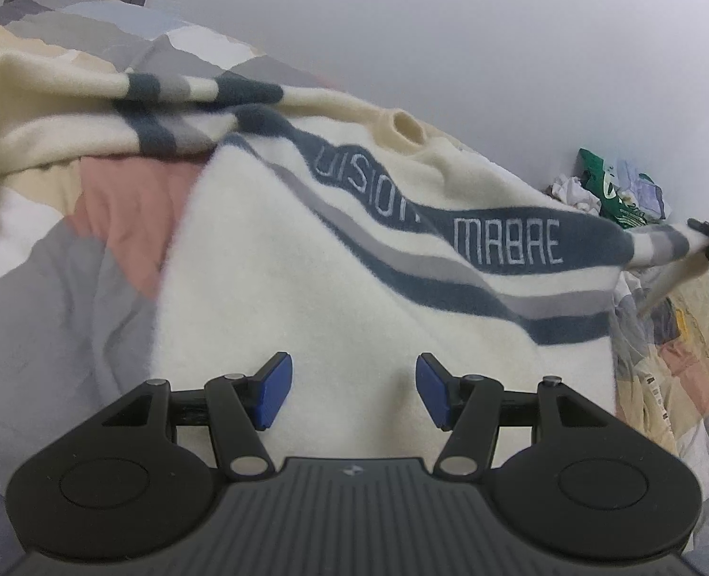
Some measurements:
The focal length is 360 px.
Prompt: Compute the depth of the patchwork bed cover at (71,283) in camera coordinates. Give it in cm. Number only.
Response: 17.0

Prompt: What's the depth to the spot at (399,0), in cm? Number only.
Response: 79.6

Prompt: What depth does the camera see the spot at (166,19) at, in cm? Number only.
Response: 48.4

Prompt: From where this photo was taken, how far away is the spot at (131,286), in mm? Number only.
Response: 189

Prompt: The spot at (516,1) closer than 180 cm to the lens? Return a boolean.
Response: true

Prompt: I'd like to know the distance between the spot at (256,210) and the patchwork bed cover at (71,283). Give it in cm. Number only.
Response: 13.3

